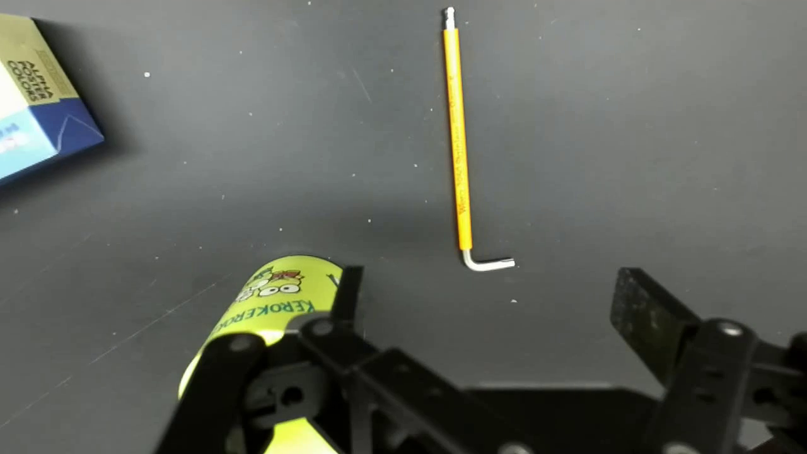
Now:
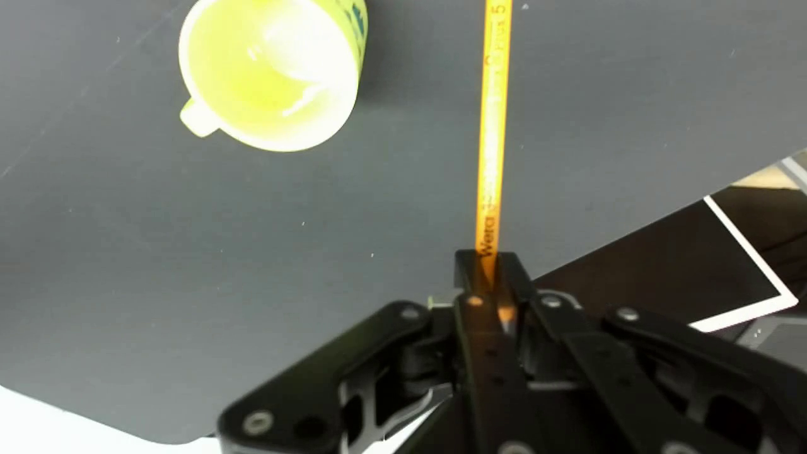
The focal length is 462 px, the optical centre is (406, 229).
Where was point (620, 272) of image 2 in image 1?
out of view
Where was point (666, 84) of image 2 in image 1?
hidden
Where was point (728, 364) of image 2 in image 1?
on the gripper
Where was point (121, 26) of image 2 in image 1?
[120, 325]
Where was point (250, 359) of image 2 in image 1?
out of view
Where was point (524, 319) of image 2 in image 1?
on the gripper
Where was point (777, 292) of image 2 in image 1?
out of view
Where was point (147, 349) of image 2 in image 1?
out of view
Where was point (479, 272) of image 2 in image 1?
on the gripper
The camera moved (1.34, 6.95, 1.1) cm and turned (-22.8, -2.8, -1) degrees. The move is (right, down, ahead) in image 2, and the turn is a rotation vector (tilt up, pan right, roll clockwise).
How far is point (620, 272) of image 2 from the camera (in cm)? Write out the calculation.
In image 1: out of view, so can't triangulate
Estimated depth ≈ 102.4 cm
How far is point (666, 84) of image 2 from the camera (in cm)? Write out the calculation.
In image 1: hidden, so can't triangulate
Estimated depth ≈ 33.2 cm
